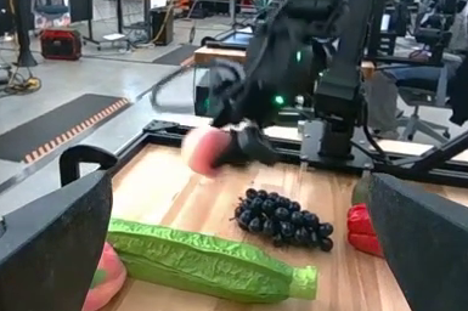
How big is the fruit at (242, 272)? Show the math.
Physical size ~ 21.9 cm
Opposite edges: (111, 244), (316, 288)
Apparent size = sqrt((316 - 111)**2 + (288 - 244)**2) = 210 px
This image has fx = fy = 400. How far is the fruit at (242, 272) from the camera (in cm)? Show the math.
Distance from the camera = focal length * physical size / apparent size = 400 * 21.9 / 210 = 41.7 cm
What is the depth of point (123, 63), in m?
4.857
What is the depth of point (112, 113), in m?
3.274
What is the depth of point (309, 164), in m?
0.703
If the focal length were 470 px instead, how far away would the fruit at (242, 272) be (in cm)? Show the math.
Distance from the camera = focal length * physical size / apparent size = 470 * 21.9 / 210 = 49.0 cm
